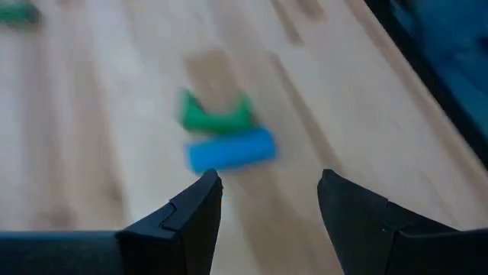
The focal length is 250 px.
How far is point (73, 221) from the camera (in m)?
0.211
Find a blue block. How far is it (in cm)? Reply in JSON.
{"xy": [242, 148], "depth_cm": 21.7}
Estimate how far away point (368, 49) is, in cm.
27.4
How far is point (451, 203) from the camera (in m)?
0.218
